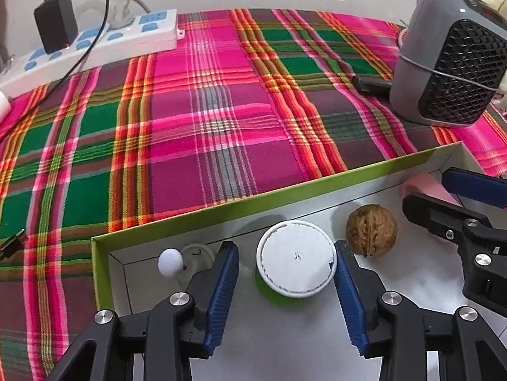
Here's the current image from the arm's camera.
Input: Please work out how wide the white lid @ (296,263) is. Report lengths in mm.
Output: My estimate is 34 mm.
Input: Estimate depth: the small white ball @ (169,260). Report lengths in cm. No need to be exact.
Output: 10 cm, roughly.
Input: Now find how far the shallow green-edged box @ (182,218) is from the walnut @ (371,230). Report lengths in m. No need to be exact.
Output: Somewhere around 0.09 m.
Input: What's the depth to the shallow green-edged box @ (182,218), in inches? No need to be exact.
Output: 4 in from the camera.
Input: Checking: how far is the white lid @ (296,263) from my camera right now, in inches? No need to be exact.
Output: It's about 4 in away.
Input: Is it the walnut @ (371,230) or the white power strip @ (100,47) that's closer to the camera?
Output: the walnut
